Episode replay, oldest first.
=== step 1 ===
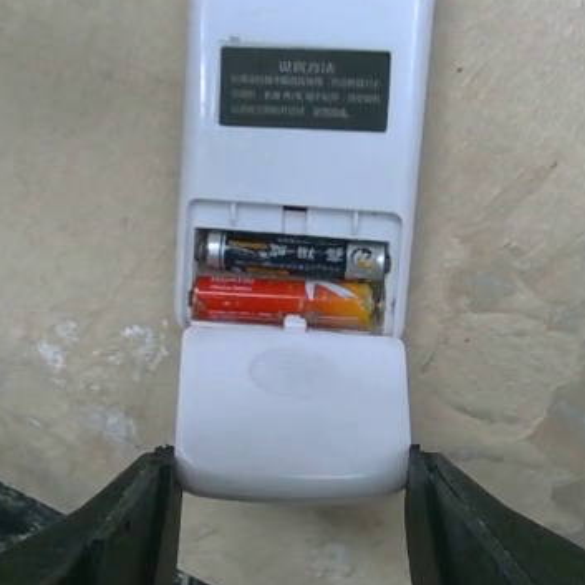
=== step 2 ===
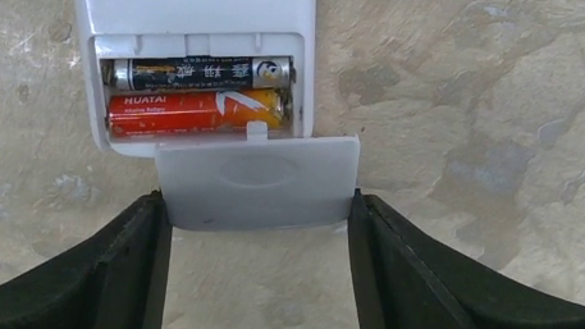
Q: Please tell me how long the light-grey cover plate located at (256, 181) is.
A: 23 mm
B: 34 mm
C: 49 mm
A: C
